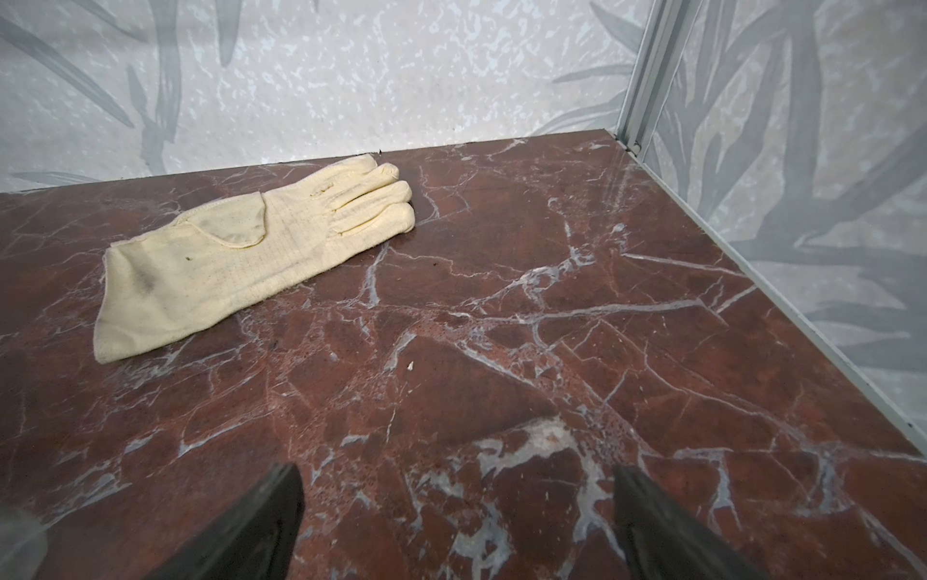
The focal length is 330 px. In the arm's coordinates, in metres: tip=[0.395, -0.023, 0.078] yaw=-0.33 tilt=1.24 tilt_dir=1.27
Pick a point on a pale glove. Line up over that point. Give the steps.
Pale glove: pixel (246, 244)
Where the gripper would land: (464, 533)
Error right in the image ≈ -0.181 m
Error up in the image ≈ 0.187 m
Image right, in the arm's axes = (cos(yaw), sin(yaw)) = (cos(-0.33), sin(-0.33)) = (0.946, -0.324)
Image up, in the arm's axes = (-sin(yaw), cos(yaw)) = (0.324, 0.946)
Move = error right × image right + error up × image up = -0.181 × (0.946, -0.324) + 0.187 × (0.324, 0.946) = (-0.111, 0.236) m
Target = tip + move = (0.395, -0.023) + (-0.111, 0.236) = (0.284, 0.213) m
Distance to move = √((-0.111)² + 0.236²) = 0.261 m
Already lined up (within 0.02 m)? 0.261 ≥ 0.02, so no
